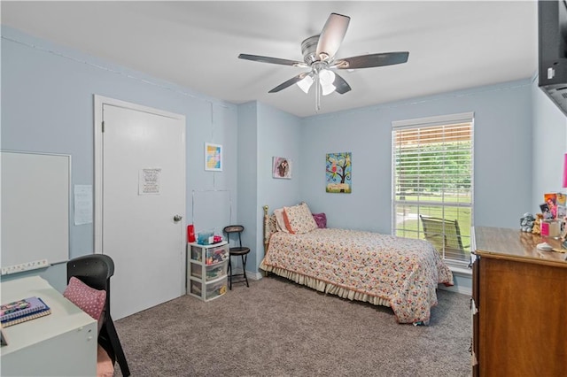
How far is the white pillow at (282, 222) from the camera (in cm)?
391.3
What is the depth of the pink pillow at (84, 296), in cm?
143.7
